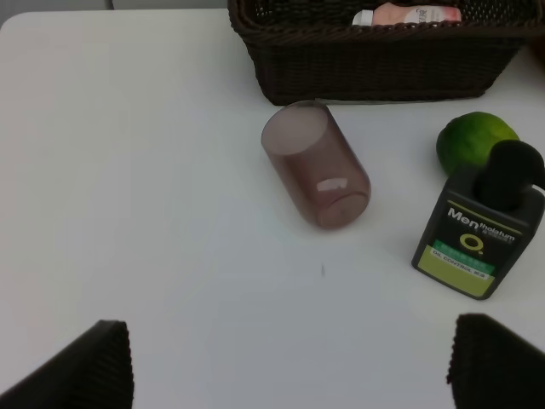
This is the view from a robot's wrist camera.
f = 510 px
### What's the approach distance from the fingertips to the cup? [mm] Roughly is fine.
280 millimeters.

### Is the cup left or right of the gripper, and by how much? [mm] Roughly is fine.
Looks like 30 millimeters to the right.

